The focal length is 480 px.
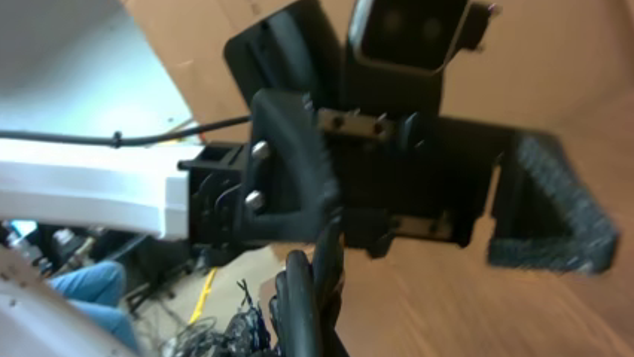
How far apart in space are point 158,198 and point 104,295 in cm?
109.9

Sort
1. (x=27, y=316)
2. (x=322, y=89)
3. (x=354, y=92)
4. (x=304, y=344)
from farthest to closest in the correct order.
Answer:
1. (x=27, y=316)
2. (x=322, y=89)
3. (x=354, y=92)
4. (x=304, y=344)

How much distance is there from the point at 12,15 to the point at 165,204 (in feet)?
10.432

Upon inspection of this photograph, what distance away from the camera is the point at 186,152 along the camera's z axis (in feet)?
1.083

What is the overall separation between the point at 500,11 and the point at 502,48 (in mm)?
66

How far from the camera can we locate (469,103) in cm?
91.9

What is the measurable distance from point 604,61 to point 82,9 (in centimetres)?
286.3

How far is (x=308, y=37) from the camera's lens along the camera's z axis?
0.286 metres

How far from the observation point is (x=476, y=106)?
923mm

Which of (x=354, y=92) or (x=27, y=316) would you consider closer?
(x=354, y=92)

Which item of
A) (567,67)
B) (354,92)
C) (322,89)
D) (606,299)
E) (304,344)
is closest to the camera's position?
(304,344)

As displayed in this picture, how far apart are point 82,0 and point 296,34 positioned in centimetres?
306.2

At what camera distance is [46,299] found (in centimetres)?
36.2

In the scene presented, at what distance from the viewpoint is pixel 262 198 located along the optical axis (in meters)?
0.209

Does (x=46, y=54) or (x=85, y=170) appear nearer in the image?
(x=85, y=170)

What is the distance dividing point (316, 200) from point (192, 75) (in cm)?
71.9

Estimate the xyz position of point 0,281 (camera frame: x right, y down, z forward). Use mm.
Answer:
(-230, 75, 342)

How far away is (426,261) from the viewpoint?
74.9 centimetres

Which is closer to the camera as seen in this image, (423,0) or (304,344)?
(304,344)

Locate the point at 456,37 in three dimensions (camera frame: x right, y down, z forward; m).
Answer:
(0.064, -0.065, 0.221)

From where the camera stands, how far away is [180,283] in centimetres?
323.2

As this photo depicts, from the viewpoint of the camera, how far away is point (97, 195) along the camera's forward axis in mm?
309

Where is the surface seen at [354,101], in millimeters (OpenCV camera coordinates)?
(18, -38, 237)
